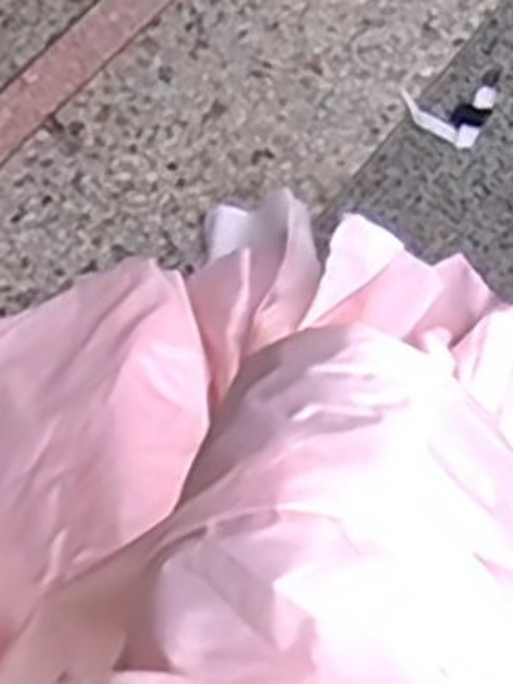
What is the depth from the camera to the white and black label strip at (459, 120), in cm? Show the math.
Edges: (400, 94), (498, 94)
Actual size parallel to the image plane ≈ 9.3 cm
Size in the image = 498 - 400 = 98 px
Focal length ≈ 1190 px
Depth = focal length · actual size / size in the image = 1190 · 9.3 / 98 = 112.9 cm
